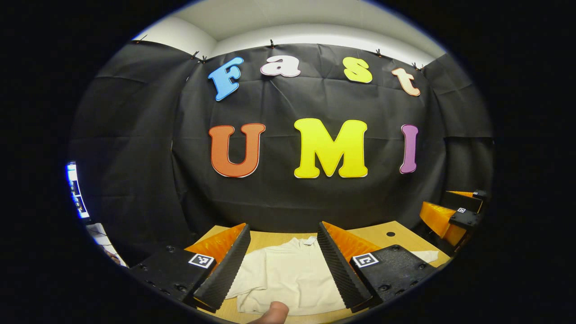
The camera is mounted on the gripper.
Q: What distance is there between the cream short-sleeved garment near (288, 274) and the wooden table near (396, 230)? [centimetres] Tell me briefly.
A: About 63.5 cm, straight-line.
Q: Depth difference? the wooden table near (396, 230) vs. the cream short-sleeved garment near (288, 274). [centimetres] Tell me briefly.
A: Around 18.8 cm deeper.
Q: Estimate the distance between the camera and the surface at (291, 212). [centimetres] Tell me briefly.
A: The surface at (291, 212) sits about 66.7 cm away.
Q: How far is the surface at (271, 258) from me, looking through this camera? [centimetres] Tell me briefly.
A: That's 46.7 cm.
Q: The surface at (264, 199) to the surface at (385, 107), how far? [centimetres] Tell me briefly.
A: 86.7 cm
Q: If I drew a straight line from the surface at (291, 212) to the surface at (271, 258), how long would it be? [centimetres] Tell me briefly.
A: Approximately 27.4 cm.
